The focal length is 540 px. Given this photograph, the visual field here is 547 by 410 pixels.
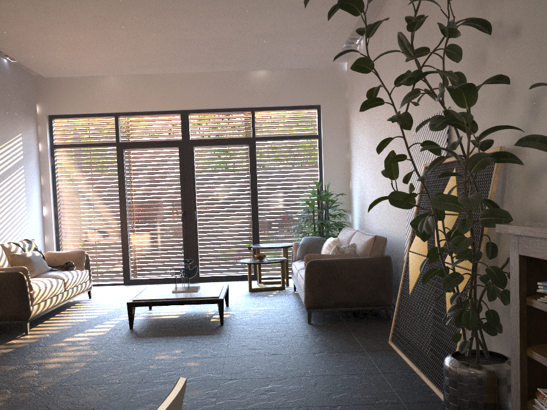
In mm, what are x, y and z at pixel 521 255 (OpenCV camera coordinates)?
(1096, 227, 2396)

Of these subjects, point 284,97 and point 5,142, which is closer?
point 5,142

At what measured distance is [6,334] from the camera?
5639 millimetres

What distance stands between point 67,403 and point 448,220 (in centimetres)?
298

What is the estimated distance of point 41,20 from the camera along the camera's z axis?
6016 millimetres

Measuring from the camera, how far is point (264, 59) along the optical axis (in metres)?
8.01

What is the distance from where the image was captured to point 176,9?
5883 millimetres

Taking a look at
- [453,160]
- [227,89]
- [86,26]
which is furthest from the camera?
[227,89]

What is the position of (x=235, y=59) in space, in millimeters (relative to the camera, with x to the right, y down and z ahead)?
(-557, -2124, 7976)

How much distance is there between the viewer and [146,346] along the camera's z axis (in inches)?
196

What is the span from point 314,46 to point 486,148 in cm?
491

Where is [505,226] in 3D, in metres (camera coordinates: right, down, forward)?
(1.03, 0.10, 2.42)

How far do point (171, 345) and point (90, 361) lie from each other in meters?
0.76

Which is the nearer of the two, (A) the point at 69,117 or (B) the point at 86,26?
(B) the point at 86,26

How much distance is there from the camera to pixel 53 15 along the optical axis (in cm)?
587

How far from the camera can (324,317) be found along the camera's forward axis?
5997 millimetres

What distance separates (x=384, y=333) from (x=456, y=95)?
3.18m

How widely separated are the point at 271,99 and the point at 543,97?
630 centimetres

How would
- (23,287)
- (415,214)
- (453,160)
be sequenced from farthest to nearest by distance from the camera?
(23,287), (415,214), (453,160)

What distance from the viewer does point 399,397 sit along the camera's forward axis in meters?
3.48

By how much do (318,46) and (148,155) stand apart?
11.2 ft

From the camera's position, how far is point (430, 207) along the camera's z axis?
4.45 m
